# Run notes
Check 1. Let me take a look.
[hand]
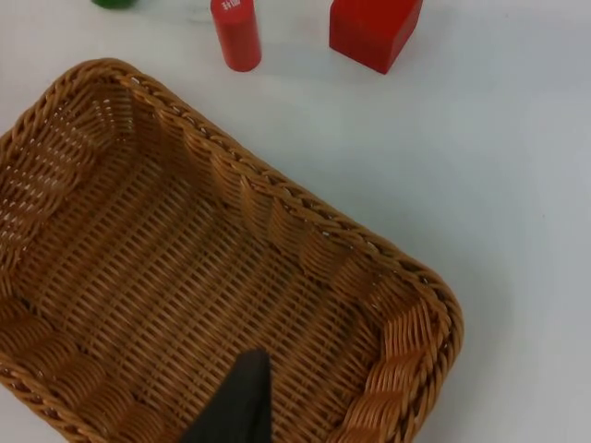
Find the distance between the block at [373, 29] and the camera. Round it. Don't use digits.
thirty-eight centimetres
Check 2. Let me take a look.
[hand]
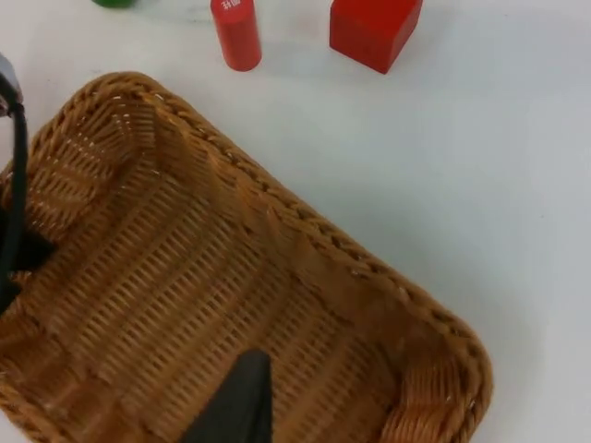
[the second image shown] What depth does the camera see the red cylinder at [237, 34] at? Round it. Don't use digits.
thirty-nine centimetres
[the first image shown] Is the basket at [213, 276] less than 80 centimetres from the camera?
yes
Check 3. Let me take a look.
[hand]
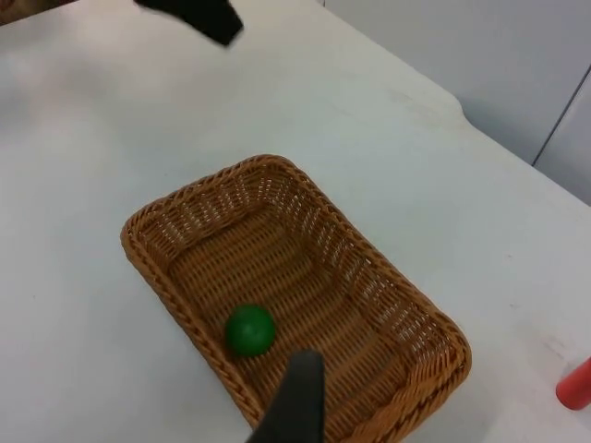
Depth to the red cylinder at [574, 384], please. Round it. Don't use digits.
fifty centimetres
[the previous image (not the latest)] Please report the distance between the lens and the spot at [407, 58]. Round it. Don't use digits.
forty-two centimetres
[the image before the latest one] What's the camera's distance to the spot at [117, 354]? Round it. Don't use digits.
thirty-six centimetres
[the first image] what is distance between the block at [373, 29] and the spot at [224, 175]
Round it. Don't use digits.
fourteen centimetres
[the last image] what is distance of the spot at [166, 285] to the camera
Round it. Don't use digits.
forty-eight centimetres
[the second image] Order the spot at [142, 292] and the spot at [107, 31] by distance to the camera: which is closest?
the spot at [142, 292]
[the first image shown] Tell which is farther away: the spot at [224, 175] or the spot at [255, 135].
the spot at [255, 135]
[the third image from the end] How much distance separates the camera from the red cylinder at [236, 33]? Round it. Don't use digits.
thirty-eight centimetres
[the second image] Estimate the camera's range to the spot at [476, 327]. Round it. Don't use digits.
thirty-seven centimetres
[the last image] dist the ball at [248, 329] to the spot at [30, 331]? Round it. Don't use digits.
twenty centimetres
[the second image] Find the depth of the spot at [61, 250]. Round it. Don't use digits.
thirty-eight centimetres
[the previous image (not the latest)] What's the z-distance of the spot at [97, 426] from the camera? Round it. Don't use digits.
thirty-one centimetres
